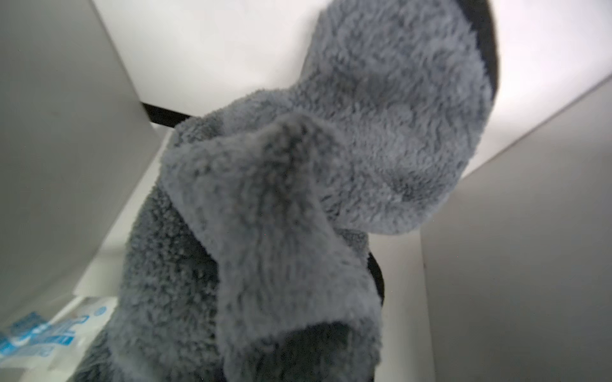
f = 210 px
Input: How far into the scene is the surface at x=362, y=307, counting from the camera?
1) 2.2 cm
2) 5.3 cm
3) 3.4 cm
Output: 2) 5.3 cm
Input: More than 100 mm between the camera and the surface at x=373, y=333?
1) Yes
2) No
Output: 2) No
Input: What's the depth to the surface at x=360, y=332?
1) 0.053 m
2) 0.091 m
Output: 1) 0.053 m
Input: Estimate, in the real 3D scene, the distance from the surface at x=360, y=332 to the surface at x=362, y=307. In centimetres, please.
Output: 0.6 cm
